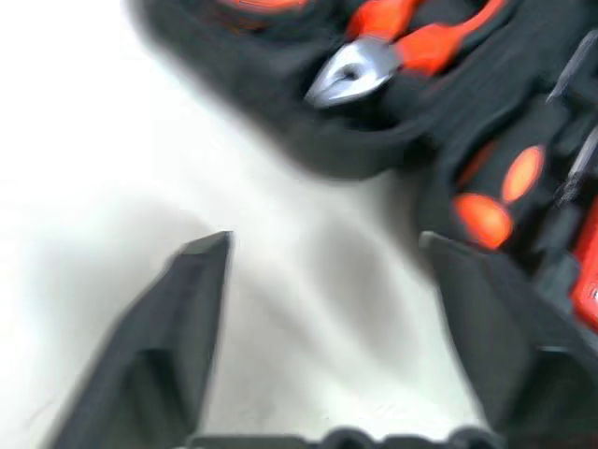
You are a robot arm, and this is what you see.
- farther-by point <389, 229> vs point <253, 325>: 2.2cm
- distance camera to point <555, 314>: 6.5cm
- point <284, 252> to point <389, 229> straight line: 3.9cm
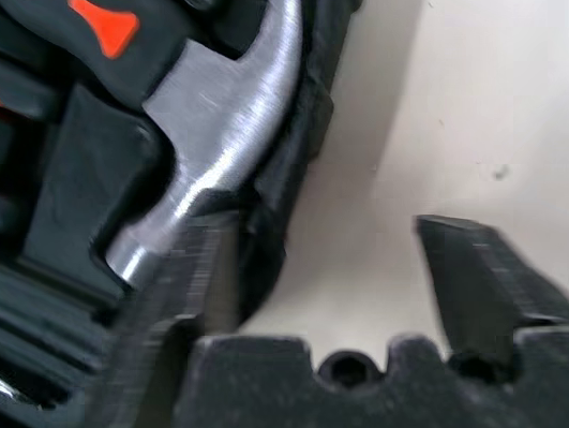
- distance camera to point <156, 116>: 11.1cm
- point <467, 242> to point <138, 14> straight line: 9.9cm
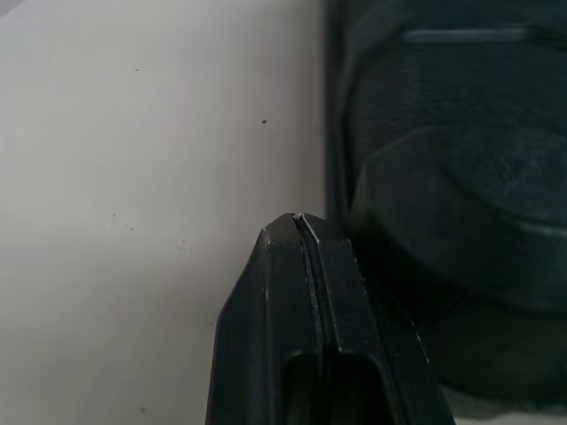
- distance camera to point <315, 234>: 7.4cm
- point <133, 260> to point <362, 322> straight line: 8.1cm
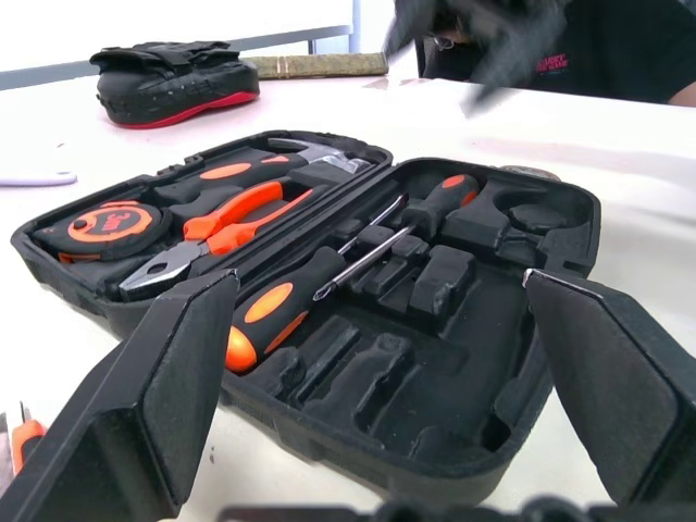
- distance camera to point <417, 436>: 15.2cm
- point <310, 79> to point <657, 343> straight line: 77.0cm
